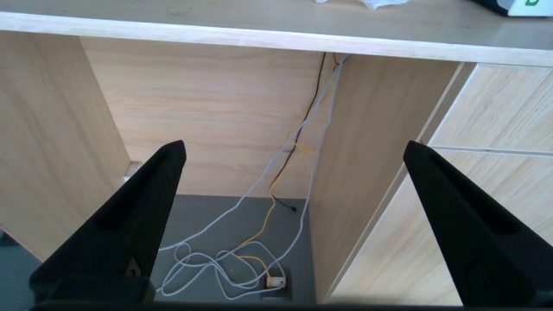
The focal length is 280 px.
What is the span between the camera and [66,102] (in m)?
0.800

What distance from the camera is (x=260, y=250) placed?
118.8 cm

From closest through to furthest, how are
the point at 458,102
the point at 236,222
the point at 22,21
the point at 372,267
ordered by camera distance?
the point at 22,21 < the point at 458,102 < the point at 372,267 < the point at 236,222

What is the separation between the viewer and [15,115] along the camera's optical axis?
649 millimetres

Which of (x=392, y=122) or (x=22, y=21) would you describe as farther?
(x=392, y=122)

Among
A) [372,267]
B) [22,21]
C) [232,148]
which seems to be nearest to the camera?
[22,21]

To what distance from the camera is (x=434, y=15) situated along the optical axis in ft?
1.195

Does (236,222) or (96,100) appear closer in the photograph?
(96,100)

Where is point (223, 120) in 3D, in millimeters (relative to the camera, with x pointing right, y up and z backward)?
(-195, 136, -1034)

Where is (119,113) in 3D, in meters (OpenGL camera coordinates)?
(-0.552, 0.158, -1.023)

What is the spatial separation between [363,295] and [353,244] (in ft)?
0.872

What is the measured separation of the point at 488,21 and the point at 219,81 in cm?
71.3

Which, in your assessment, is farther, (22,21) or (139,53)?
(139,53)

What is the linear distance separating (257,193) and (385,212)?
33.47 inches

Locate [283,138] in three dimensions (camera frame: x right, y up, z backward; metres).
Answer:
(0.017, 0.076, -1.091)

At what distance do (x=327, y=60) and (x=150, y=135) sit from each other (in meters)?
0.683

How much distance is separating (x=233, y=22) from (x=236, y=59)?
0.606 m

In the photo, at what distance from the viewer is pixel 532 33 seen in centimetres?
34.2

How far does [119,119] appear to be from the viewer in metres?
1.039

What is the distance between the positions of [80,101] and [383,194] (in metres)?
0.861

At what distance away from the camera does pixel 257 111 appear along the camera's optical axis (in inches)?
39.40

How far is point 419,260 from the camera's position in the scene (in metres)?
0.670

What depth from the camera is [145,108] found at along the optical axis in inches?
39.57
